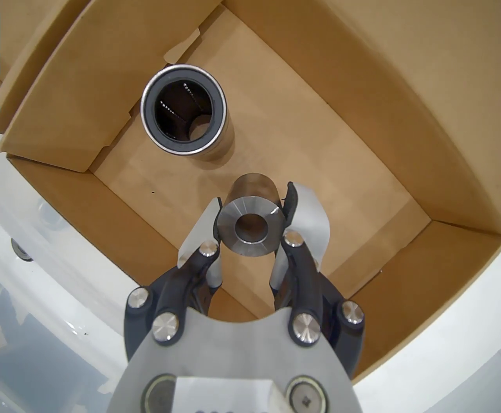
**Question:** Let me know whether the larger linear bearing exceeds 0.09 m in width.
**Answer:** Nope

**Question:** Looking at this photo, what's the depth of the smooth metal bushing? Roughly is fine. Tell me briefly.
**Answer:** The smooth metal bushing has a depth from the camera of 0.11 m.

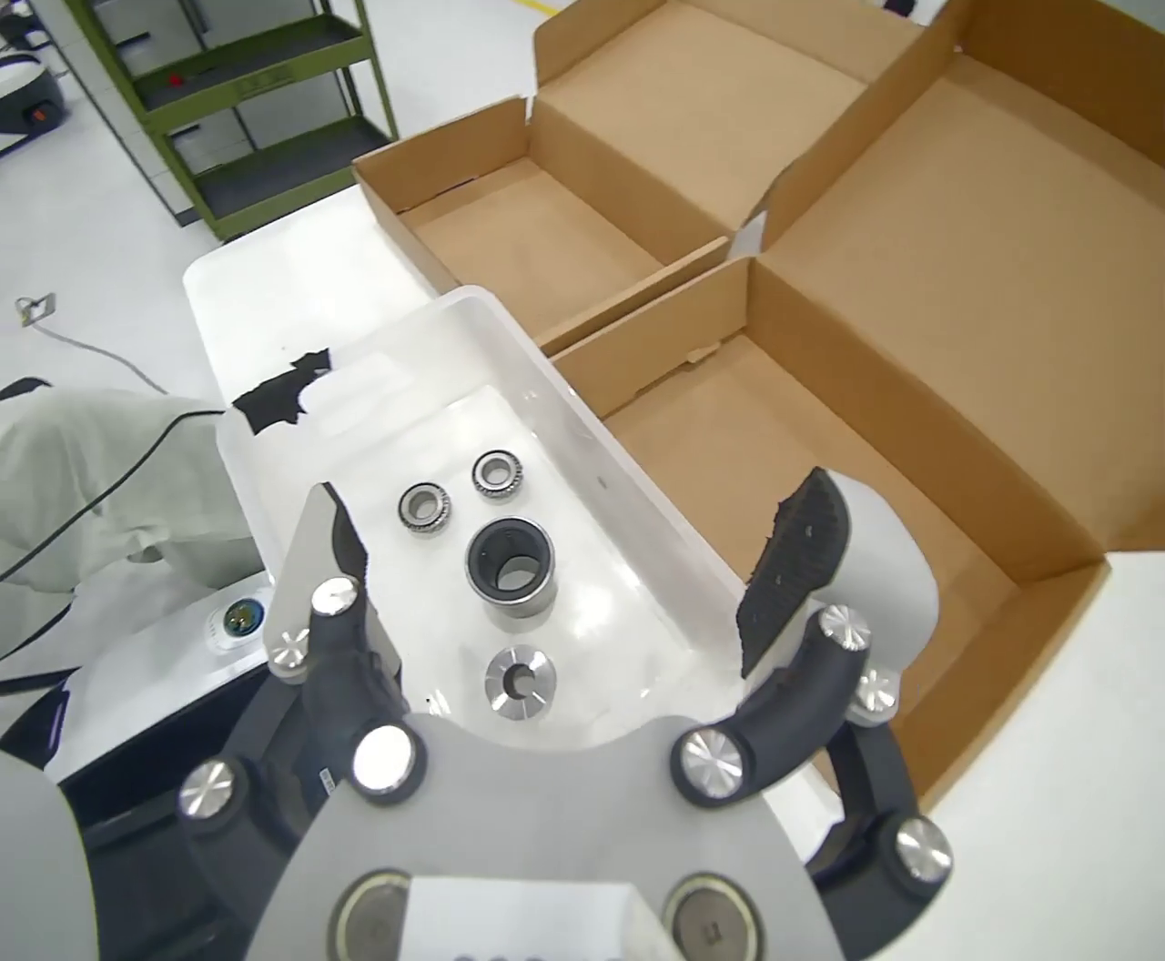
**Question:** Let me know whether the bearing exceeds 0.02 m in width.
**Answer:** Yep

**Question:** Looking at this photo, what's the depth of the bearing? Roughly is fine. Tell me briefly.
**Answer:** The bearing has a depth from the camera of 0.33 m.

